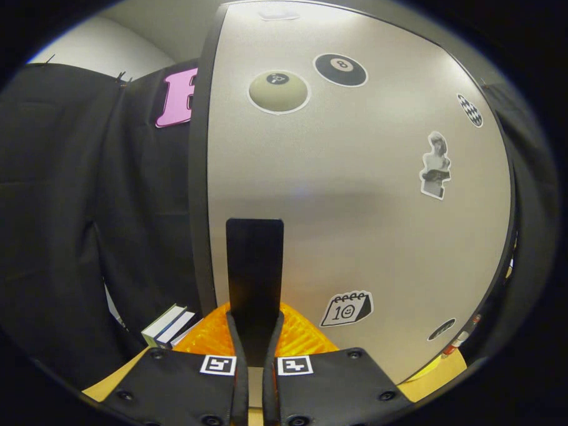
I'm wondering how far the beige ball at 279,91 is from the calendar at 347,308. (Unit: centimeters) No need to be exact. 21 centimeters.
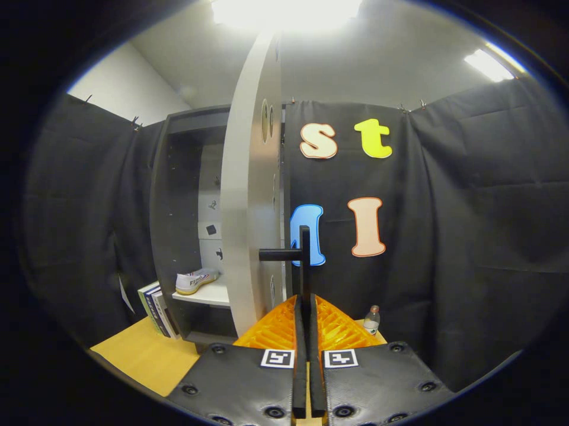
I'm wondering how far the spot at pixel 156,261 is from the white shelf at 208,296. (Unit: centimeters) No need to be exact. 6 centimeters.
